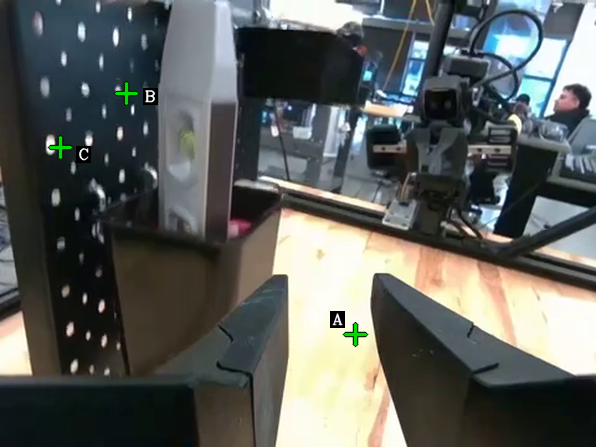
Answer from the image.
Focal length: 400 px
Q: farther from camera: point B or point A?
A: Point A
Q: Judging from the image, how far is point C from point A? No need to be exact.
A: Approximately 13 inches
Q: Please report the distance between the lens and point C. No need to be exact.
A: Approximately 8 inches
